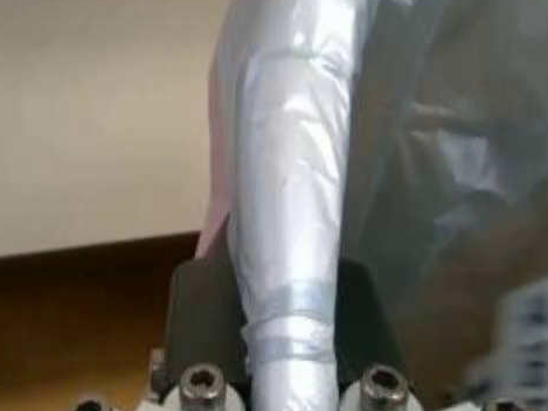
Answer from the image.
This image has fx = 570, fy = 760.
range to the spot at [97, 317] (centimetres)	58.7
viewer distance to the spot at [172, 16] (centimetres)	29.0
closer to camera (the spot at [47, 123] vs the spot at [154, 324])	spot at [47, 123]
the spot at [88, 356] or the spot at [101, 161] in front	spot at [101, 161]
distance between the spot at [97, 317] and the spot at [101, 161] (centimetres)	29.9
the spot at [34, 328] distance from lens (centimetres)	56.3
